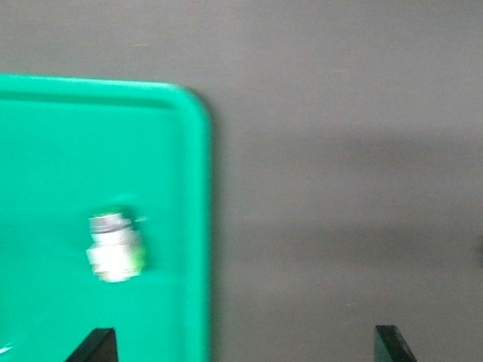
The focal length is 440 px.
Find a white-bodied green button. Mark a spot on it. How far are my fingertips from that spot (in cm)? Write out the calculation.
Where the fingertips would meet: pixel (247, 356), depth: about 16.4 cm
White-bodied green button: pixel (117, 247), depth: about 38.2 cm
Forward = object depth - fingertip depth = 38.2 - 16.4 = 21.8 cm
Right of the fingertips: about -12.7 cm
Down from the fingertips: about -1.2 cm
Distance = sqrt(forward^2 + right^2 + down^2) = sqrt(21.8^2 + (-12.7)^2 + (-1.2)^2) = 25.3 cm
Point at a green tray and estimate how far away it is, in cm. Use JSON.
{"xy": [11, 141], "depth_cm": 38.9}
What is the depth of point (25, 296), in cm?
43.6
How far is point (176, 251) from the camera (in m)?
0.418
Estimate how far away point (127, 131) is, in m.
0.385
